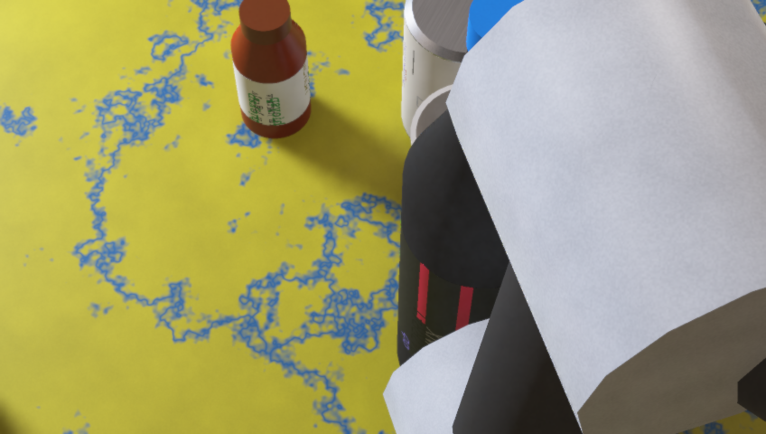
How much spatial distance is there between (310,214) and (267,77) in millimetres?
89

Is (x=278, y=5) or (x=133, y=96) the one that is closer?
(x=278, y=5)

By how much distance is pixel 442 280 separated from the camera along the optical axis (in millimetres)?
594

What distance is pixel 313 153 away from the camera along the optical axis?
2.645ft

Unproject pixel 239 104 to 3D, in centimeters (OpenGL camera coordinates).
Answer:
(-9.1, 7.1, -80.8)

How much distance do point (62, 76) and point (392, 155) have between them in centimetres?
22.5

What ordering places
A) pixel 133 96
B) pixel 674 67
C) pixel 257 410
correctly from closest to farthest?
1. pixel 674 67
2. pixel 257 410
3. pixel 133 96

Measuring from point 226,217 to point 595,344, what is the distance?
1.691 feet

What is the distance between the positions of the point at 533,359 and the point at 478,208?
0.619 ft

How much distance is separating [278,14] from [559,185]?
0.460 meters

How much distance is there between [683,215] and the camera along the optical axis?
0.923ft

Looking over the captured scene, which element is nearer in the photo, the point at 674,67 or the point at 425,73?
the point at 674,67

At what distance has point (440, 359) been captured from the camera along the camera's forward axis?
1.570 ft

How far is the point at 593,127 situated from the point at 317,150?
0.518 m

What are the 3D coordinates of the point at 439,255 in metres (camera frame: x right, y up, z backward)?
(0.026, -0.017, -0.576)

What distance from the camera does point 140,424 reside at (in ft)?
2.342

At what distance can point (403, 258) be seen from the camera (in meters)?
0.622

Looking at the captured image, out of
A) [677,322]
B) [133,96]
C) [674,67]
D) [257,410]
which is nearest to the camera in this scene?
[677,322]

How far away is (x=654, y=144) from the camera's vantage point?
290 millimetres

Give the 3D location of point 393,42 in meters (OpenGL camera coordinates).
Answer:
(0.007, 0.117, -0.851)

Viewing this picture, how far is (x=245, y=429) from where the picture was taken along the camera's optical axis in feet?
2.339

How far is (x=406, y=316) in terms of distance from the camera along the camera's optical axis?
66.2cm

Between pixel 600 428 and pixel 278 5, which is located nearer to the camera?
pixel 600 428
